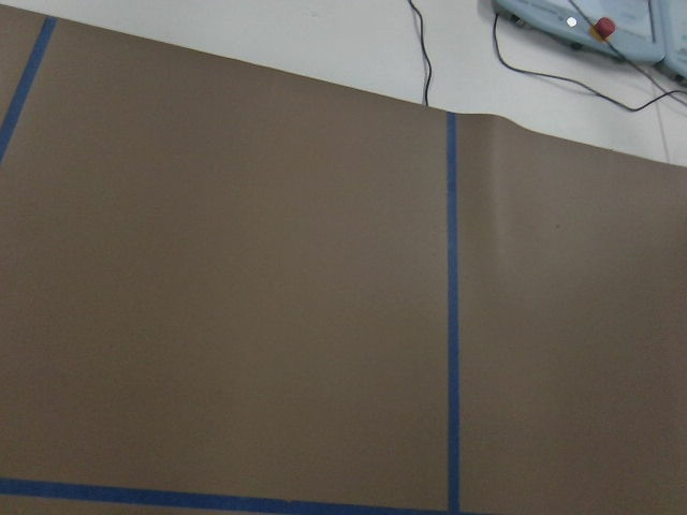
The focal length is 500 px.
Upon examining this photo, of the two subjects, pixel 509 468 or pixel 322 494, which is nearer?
pixel 322 494

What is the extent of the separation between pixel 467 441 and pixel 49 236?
37.8 centimetres

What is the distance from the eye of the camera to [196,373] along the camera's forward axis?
1.266 ft

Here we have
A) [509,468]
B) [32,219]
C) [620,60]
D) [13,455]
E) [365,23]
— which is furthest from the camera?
[620,60]

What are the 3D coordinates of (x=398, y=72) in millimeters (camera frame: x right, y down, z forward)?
(74, -255, 676)

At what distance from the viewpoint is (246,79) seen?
48.7 centimetres

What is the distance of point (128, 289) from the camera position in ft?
1.29

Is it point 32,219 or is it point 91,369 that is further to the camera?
point 32,219

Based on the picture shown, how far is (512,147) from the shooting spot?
0.54m

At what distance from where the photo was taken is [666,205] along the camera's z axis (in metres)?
0.57

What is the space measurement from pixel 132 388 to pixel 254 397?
90mm

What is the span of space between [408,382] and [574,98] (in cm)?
55.7

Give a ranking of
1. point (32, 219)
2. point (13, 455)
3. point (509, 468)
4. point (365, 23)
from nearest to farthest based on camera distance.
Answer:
point (13, 455), point (32, 219), point (509, 468), point (365, 23)

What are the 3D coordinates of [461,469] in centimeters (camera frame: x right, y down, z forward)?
(9.6, 17.2, 41.1)

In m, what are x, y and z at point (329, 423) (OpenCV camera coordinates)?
(-0.012, 0.130, 0.398)

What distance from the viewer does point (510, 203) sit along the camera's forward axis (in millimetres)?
516

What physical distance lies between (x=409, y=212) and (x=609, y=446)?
0.28 m

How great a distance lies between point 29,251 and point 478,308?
381mm

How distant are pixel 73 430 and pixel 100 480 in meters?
0.04

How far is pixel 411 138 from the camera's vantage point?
1.681 feet

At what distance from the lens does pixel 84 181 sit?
1.359 ft

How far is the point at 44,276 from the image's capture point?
383mm
